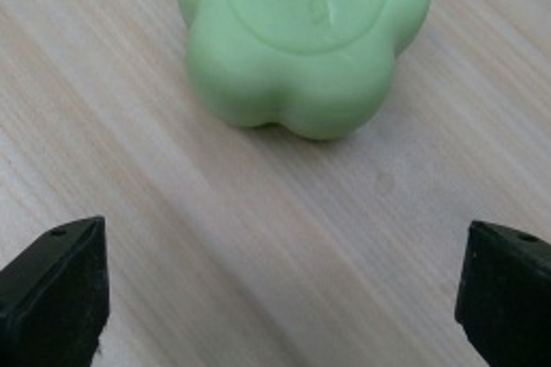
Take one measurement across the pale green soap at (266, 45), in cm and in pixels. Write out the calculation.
Actual size ≈ 5.4 cm
Opposite edges: (187, 45), (406, 45)
Apparent size = 406 − 187 = 219 px
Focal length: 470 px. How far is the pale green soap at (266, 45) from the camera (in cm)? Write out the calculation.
Distance = focal length × actual size / apparent size = 470 × 5.4 / 219 = 11.6 cm
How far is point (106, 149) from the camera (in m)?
0.139
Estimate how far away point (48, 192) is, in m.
0.137
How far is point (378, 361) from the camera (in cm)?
13.4
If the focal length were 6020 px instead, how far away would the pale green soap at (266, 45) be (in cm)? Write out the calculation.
Distance = focal length × actual size / apparent size = 6020 × 5.4 / 219 = 148.4 cm
